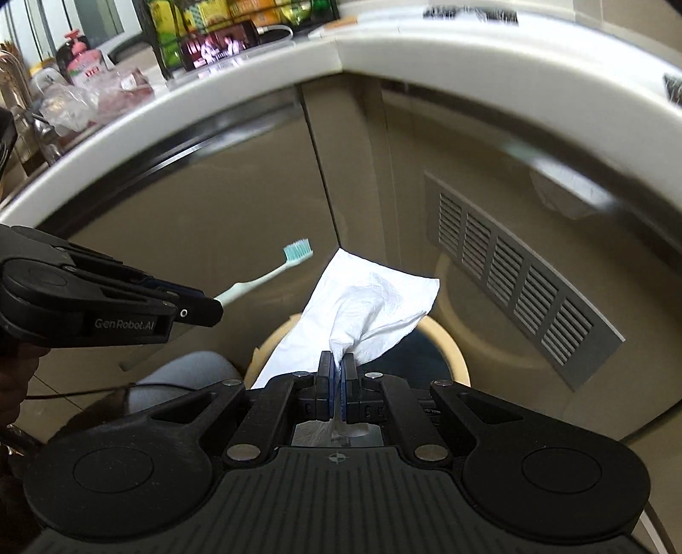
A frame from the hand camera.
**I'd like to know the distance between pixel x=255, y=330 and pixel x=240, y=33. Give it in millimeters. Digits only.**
599

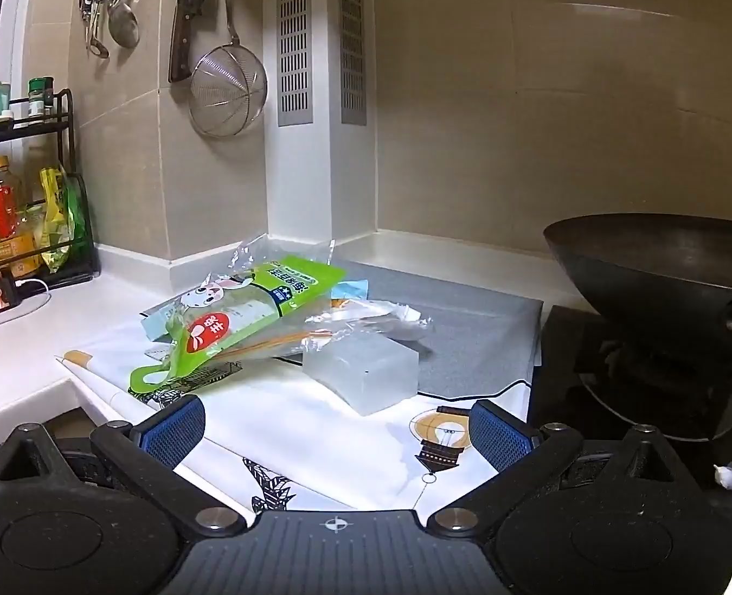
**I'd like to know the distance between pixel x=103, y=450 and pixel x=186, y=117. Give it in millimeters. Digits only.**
598

